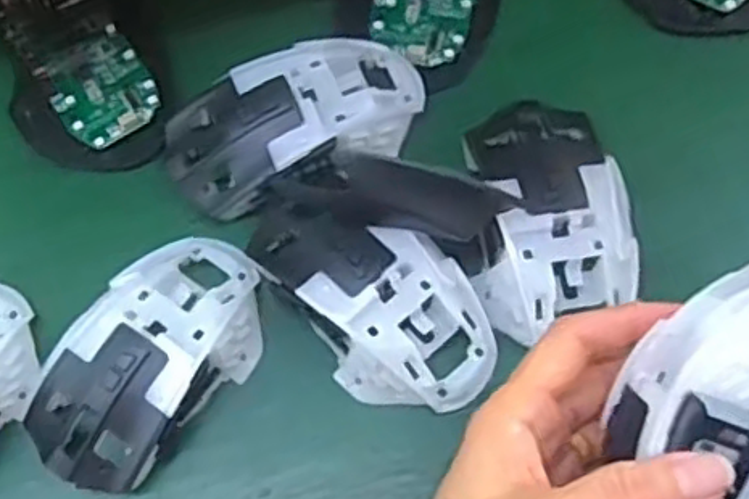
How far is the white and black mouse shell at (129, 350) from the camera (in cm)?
36.8
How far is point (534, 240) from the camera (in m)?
0.36
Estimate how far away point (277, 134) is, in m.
0.38
